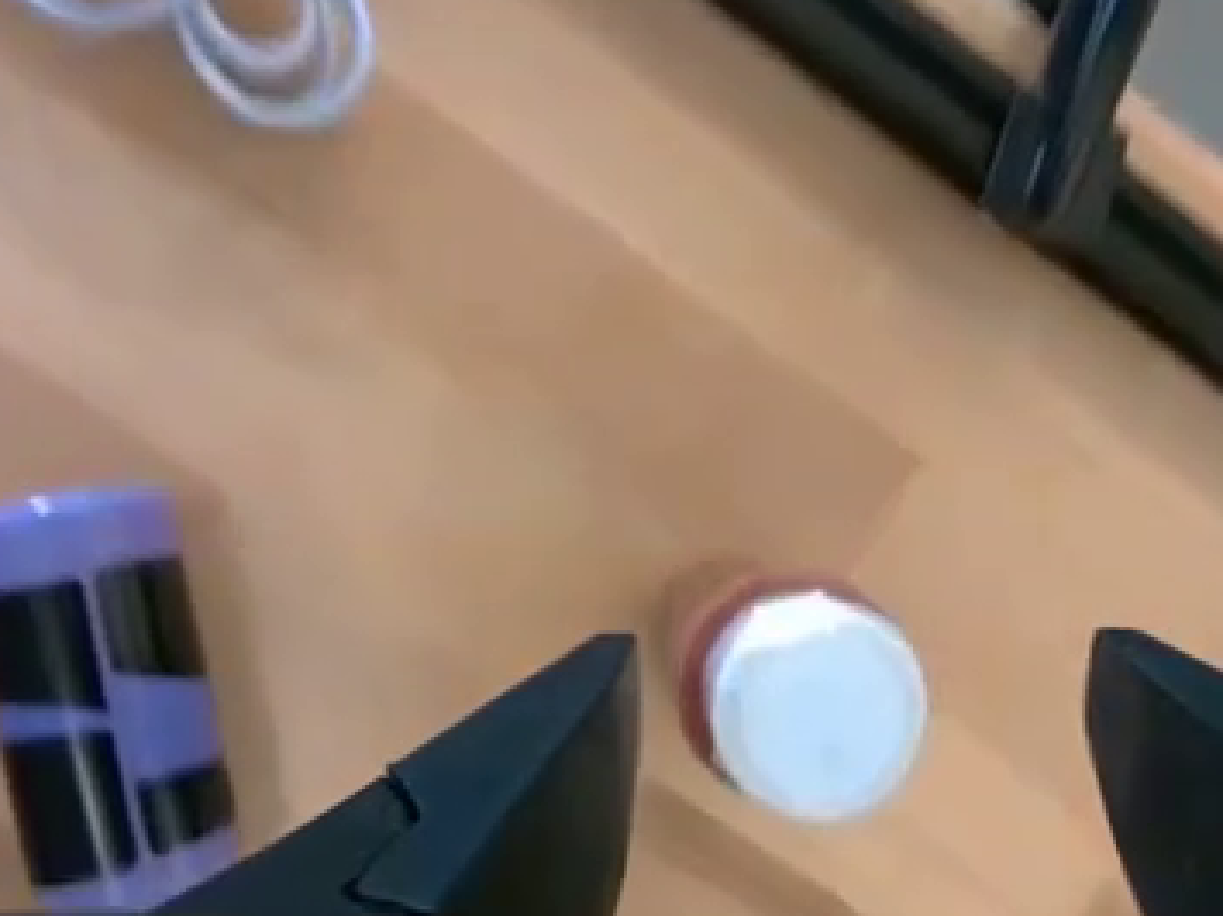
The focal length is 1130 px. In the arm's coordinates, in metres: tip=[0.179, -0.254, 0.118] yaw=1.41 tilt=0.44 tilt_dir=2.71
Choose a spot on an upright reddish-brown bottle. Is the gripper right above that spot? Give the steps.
Upright reddish-brown bottle: pixel (797, 704)
Spot straight below the gripper: (838, 663)
Error right in the picture ≈ -0.005 m
Error up in the picture ≈ -0.006 m
Picture right, in the arm's axes = (cos(yaw), sin(yaw)) = (cos(1.41), sin(1.41)) = (0.160, 0.987)
Picture up, in the arm's axes = (-sin(yaw), cos(yaw)) = (-0.987, 0.160)
Move = error right * picture right + error up * picture up = -0.005 * (0.160, 0.987) + (-0.006) * (-0.987, 0.160) = (0.005, -0.006) m
Goal = tip + move = (0.179, -0.254) + (0.005, -0.006) = (0.184, -0.260) m
Length of the move = sqrt(0.005^2 + (-0.006)^2) = 0.008 m
Lined up (within 0.02 m)? 0.008 < 0.02, so yes
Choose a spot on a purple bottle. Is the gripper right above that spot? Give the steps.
Purple bottle: pixel (91, 676)
Spot straight below the gripper: (838, 663)
Error right in the picture ≈ -0.115 m
Error up in the picture ≈ -0.008 m
Picture right, in the arm's axes = (cos(yaw), sin(yaw)) = (cos(1.41), sin(1.41)) = (0.160, 0.987)
Picture up, in the arm's axes = (-sin(yaw), cos(yaw)) = (-0.987, 0.160)
Move = error right * picture right + error up * picture up = -0.115 * (0.160, 0.987) + (-0.008) * (-0.987, 0.160) = (-0.011, -0.115) m
Goal = tip + move = (0.179, -0.254) + (-0.011, -0.115) = (0.168, -0.369) m
Length of the move = sqrt((-0.011)^2 + (-0.115)^2) = 0.116 m
Lined up (within 0.02 m)? 0.116 >= 0.02, so no
